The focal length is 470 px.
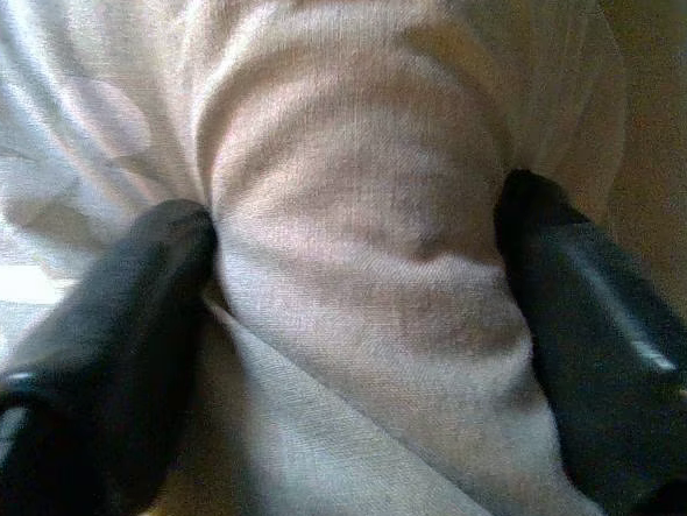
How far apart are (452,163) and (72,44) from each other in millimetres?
74

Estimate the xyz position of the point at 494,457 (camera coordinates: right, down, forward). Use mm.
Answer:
(20, 26, 61)

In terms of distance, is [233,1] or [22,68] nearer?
[233,1]

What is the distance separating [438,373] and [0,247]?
0.298 ft

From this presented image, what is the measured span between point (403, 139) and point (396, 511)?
49mm

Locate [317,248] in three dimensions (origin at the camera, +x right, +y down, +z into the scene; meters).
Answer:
(-0.004, -0.001, 0.068)

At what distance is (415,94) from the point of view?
0.07m

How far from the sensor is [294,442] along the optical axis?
0.218ft

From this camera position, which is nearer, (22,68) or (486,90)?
(486,90)

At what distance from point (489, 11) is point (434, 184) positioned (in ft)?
0.09

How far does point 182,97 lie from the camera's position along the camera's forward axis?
0.08m

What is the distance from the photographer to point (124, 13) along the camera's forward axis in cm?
8.3

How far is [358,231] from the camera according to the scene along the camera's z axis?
0.07m

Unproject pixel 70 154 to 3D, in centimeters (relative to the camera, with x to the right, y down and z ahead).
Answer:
(-5.4, -2.0, 9.3)

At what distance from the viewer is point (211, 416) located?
0.239ft

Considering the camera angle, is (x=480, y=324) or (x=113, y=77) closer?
(x=480, y=324)

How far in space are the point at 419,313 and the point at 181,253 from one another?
0.123 ft

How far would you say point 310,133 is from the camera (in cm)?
6.7

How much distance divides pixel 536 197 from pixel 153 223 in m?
0.06

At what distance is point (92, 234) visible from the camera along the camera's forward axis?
97mm

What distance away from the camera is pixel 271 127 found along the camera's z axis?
0.07m
